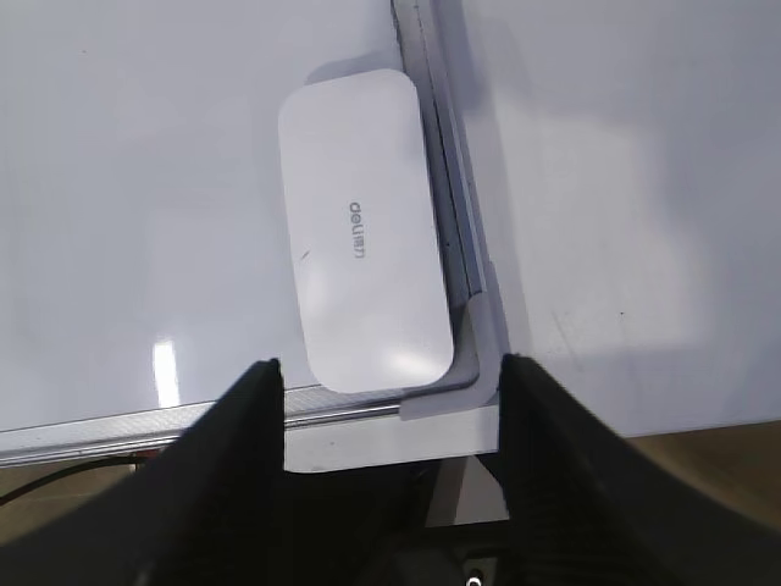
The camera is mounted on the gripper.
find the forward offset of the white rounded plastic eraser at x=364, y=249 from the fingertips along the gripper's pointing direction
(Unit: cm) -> 12cm.
